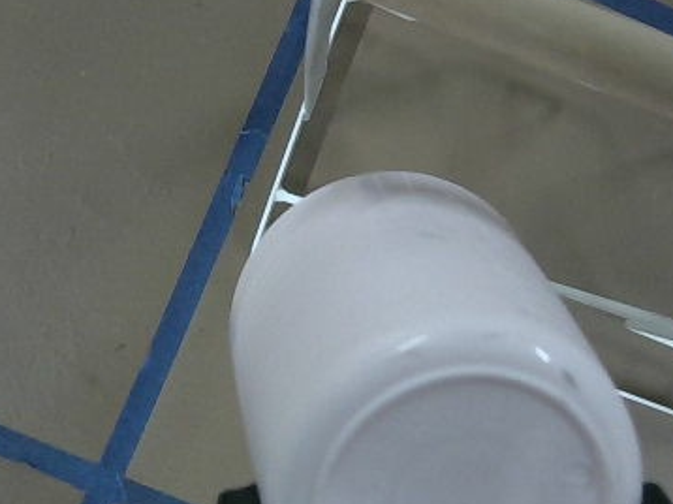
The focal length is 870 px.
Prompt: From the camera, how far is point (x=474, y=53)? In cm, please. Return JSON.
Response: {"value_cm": 31.9}

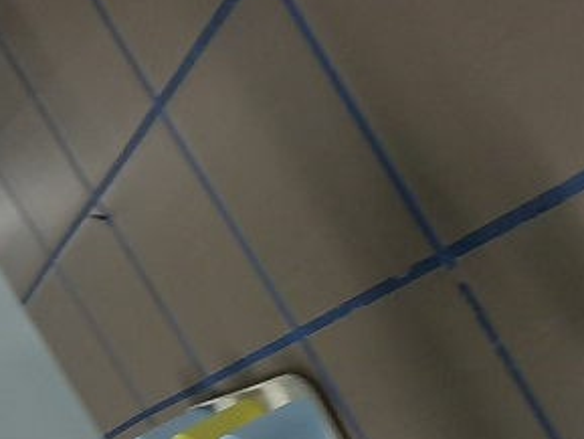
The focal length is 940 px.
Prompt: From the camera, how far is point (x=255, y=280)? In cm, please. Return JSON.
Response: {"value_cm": 85.2}

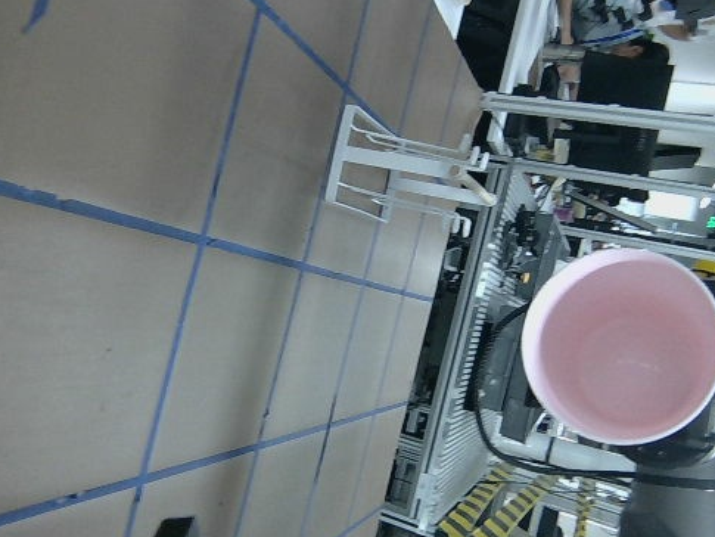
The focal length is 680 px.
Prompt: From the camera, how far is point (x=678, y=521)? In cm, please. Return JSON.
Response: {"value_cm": 46.6}

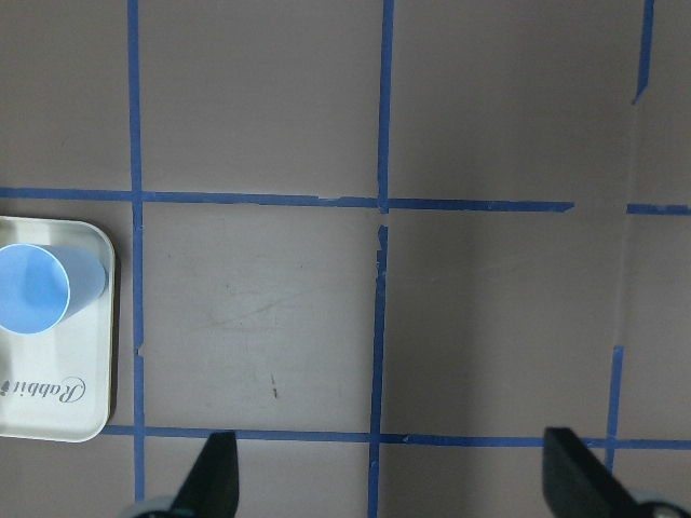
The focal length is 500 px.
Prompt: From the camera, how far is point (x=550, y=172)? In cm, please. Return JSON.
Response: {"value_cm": 48.1}

